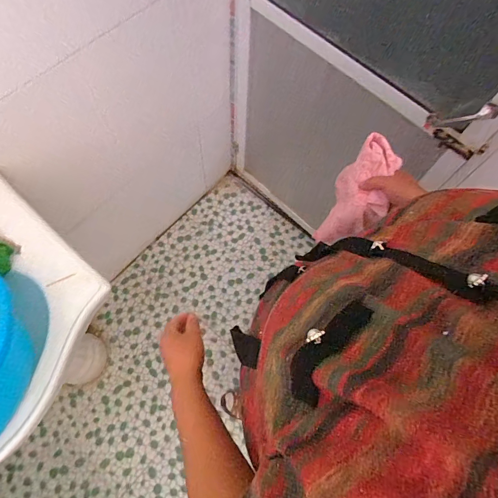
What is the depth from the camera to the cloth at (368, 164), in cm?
65.8
